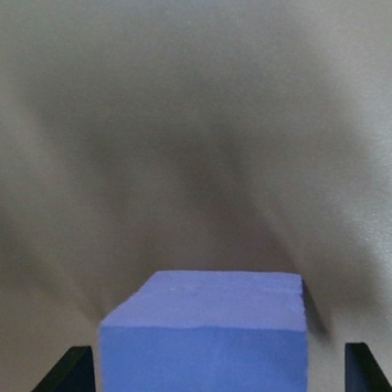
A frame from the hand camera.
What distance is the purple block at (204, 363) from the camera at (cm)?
12.0 cm.
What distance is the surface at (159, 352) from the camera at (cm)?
12.3 cm.
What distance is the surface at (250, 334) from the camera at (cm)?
11.8 cm.
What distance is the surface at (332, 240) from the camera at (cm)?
16.1 cm.
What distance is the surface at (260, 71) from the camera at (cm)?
16.1 cm.
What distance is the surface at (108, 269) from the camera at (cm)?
18.3 cm.
